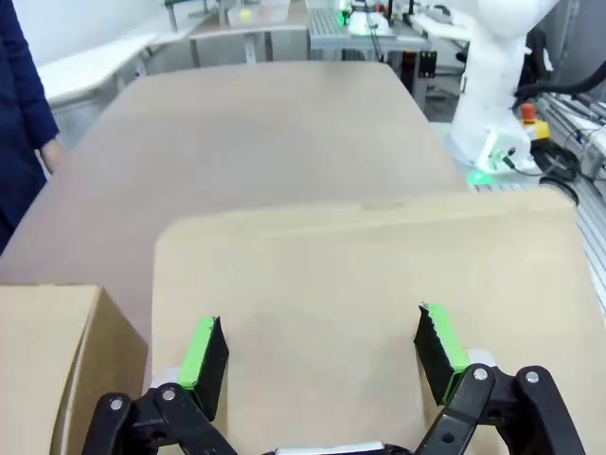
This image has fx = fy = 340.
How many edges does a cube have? A cube has twelve edges.
how far away is the spot near (360,285) from the camera in this shot The spot near (360,285) sits about 153mm away.
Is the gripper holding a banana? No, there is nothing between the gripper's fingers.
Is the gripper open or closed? The gripper is open, with its two fingers wide apart.
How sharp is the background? The background looks soft and slightly blurry.
